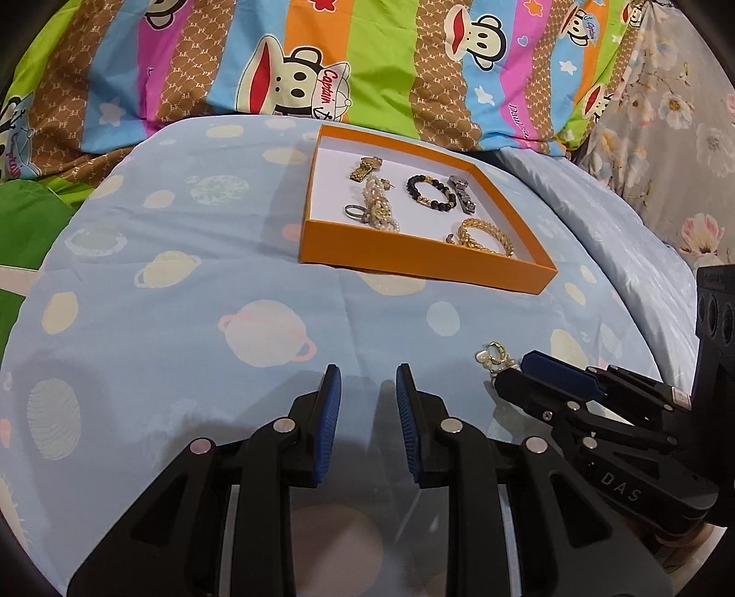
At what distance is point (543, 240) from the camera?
312 millimetres

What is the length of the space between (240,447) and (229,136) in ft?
1.13

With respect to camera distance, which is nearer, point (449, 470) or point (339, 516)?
point (449, 470)

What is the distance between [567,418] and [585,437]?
0.02 metres

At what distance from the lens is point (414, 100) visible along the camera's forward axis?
47.8 centimetres

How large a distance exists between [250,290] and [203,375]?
56mm

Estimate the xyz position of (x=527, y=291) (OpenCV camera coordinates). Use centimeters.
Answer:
(13.9, -0.6, 21.7)

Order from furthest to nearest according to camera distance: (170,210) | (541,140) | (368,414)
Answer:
(541,140) → (170,210) → (368,414)

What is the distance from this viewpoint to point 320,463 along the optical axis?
69mm

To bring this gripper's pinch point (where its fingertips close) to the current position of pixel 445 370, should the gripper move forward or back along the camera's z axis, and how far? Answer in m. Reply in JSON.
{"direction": "forward", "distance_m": 0.021}

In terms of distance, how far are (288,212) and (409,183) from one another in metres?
0.14

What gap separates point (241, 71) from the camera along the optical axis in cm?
34.3

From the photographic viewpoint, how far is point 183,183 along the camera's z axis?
198mm

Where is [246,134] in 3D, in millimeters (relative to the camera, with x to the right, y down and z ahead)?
(-150, -205, 287)

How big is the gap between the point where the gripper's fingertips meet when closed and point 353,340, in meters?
0.02

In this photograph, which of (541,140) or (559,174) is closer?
(559,174)

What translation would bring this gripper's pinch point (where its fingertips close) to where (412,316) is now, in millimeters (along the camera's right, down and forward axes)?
(28, -24, 40)

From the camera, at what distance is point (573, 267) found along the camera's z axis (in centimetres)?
29.5

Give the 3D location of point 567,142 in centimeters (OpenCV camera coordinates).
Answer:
(76.7, -59.8, 75.6)

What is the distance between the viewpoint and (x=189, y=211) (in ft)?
0.58

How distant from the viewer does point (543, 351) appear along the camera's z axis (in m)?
0.18

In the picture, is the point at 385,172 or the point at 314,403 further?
the point at 385,172

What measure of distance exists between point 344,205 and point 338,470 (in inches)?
7.66

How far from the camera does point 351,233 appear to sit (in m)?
0.16

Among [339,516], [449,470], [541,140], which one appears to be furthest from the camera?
[541,140]

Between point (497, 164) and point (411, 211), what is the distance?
43.0 cm

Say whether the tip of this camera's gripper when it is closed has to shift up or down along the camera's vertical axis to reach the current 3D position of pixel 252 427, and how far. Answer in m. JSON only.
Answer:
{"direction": "down", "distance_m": 0.021}
